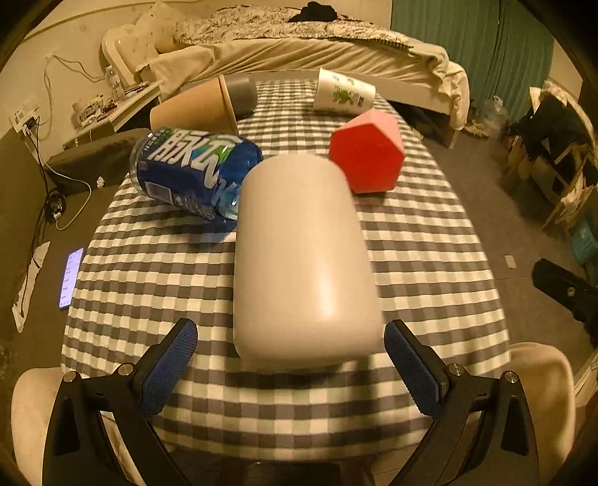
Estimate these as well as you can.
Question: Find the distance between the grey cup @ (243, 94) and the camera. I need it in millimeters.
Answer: ~251 mm

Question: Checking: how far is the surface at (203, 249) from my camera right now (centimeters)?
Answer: ~16.8 cm

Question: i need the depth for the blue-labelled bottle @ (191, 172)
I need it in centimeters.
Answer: ~13.0 cm

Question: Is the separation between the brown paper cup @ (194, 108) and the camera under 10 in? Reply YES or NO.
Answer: YES

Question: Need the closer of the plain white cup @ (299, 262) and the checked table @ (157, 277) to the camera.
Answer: the plain white cup

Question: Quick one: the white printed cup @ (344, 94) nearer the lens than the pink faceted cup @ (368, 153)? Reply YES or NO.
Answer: NO

